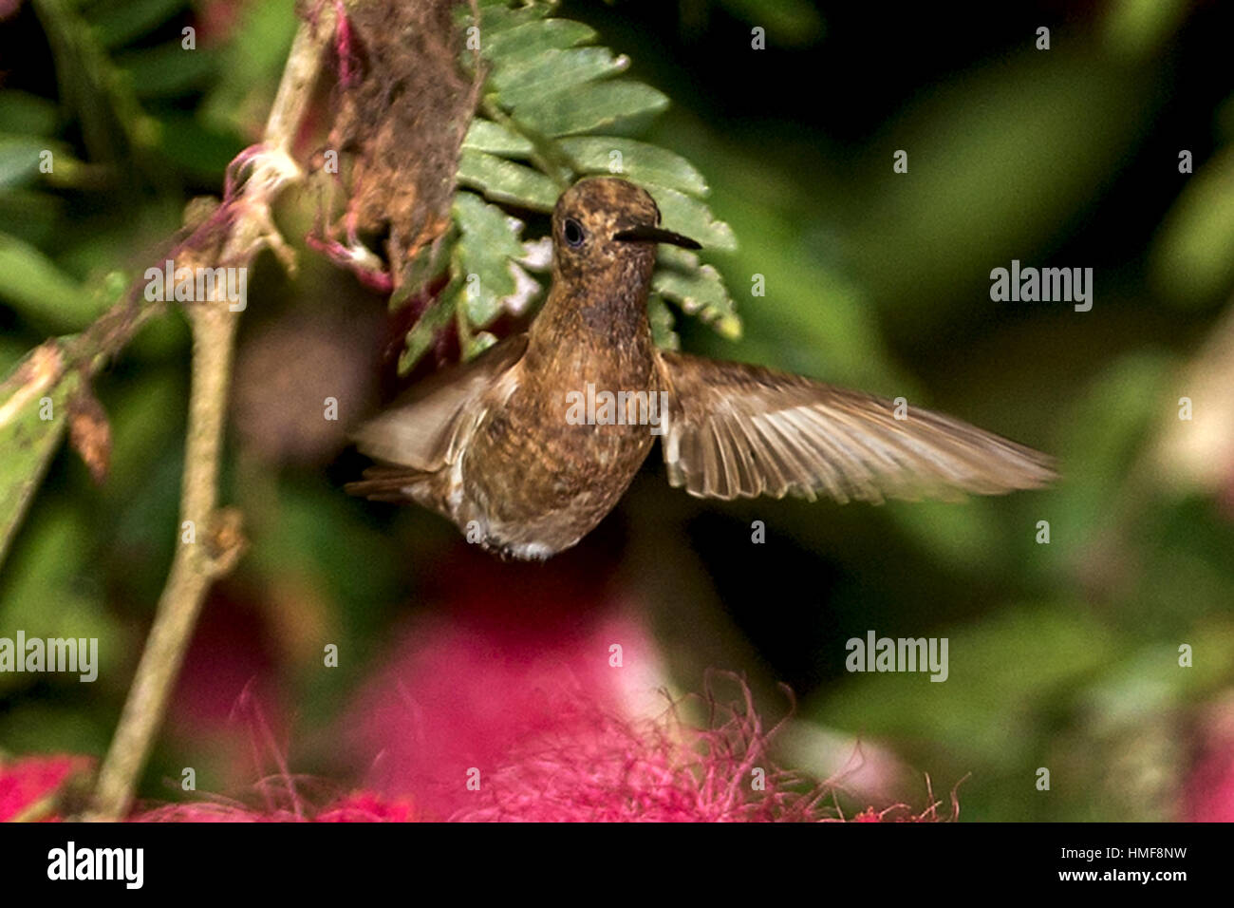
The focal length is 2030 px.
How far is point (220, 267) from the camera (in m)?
0.258
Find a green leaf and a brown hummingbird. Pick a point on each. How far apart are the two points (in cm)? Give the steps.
Green leaf: pixel (592, 107), depth ≈ 26.8 cm
Brown hummingbird: pixel (628, 394), depth ≈ 26.0 cm
Offset across the image ≈ 3.8 cm
Depth offset = 26.8 - 26.0 = 0.8 cm
Total distance = √(offset across the image² + depth offset²) = √(3.8² + 0.8²) = 3.9 cm
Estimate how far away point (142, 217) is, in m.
0.322
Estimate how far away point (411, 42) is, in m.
0.254
